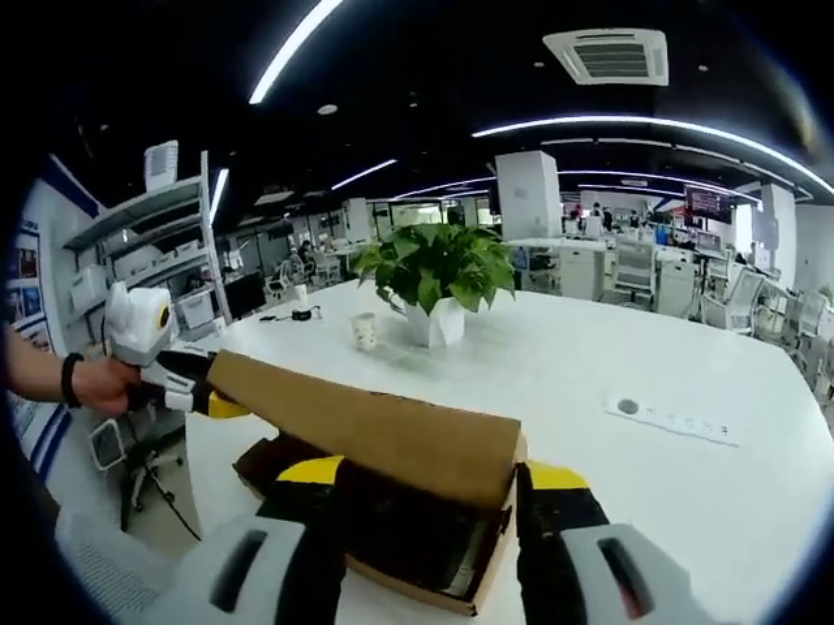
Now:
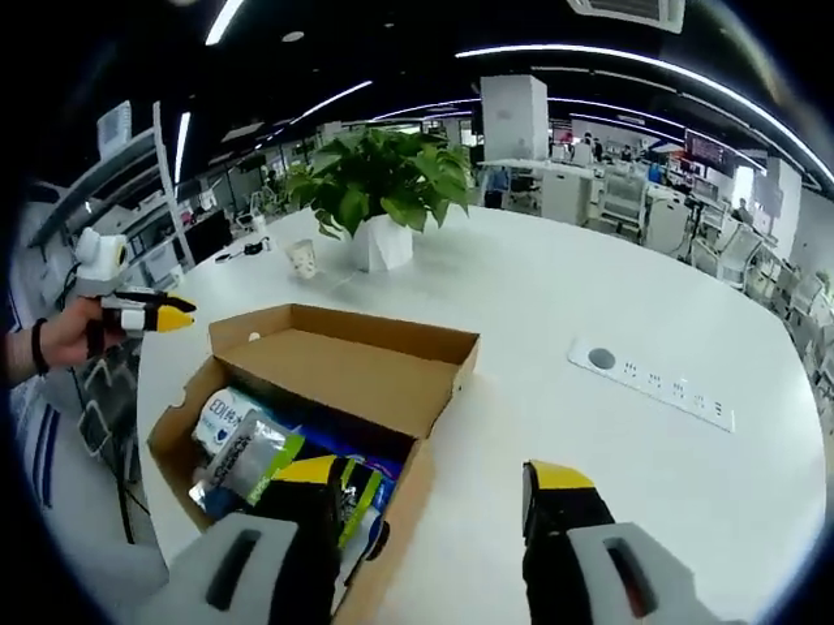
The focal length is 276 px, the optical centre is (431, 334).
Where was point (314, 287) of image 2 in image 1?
[376, 356]
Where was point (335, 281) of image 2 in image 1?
[397, 353]
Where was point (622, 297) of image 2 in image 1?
[640, 358]
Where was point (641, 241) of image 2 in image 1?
[654, 307]
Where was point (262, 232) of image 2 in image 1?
[304, 300]
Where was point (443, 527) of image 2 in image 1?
hidden
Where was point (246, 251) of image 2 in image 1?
[294, 317]
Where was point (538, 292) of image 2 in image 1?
[574, 361]
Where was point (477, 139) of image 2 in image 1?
[494, 219]
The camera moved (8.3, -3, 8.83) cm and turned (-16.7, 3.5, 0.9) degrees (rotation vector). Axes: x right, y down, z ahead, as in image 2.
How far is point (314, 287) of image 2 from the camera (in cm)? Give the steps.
Same point in image 1: (376, 356)
Lens distortion: too large to triangulate
Depth by eye ≈ 55.2 cm
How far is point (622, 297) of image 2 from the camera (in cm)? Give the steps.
Same point in image 1: (640, 358)
Lens distortion: too large to triangulate
Depth by eye ≈ 43.0 cm
